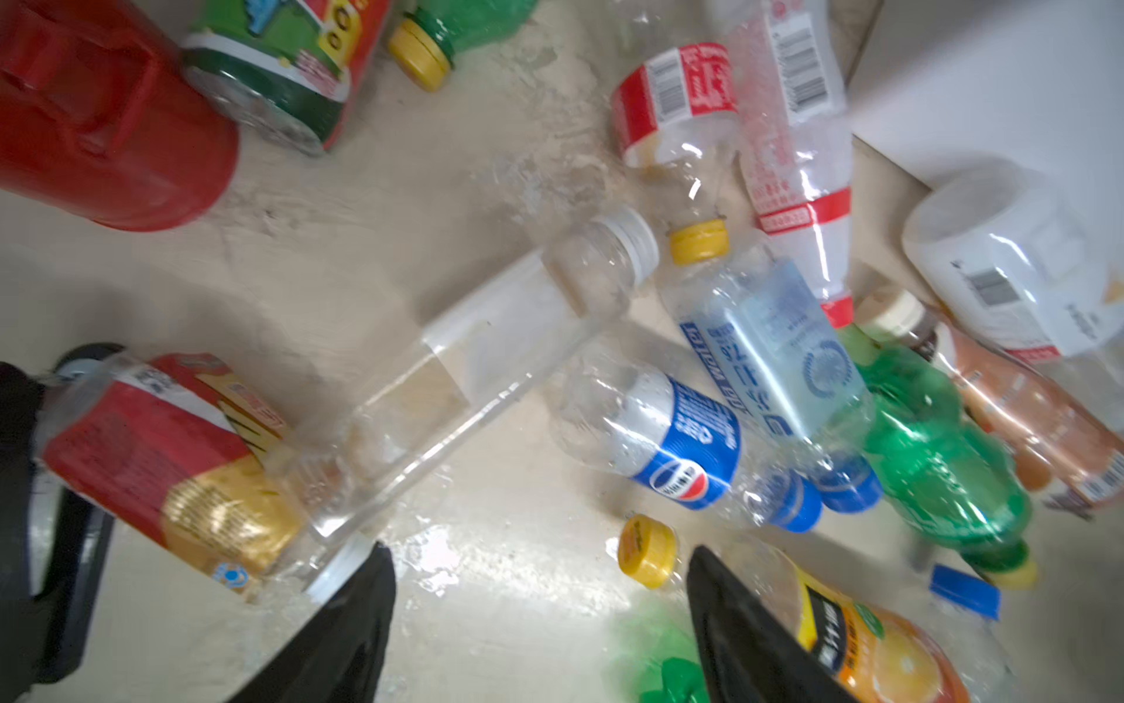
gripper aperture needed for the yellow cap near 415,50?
Approx. 2.1cm

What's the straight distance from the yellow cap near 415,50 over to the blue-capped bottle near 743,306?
Approx. 20.5cm

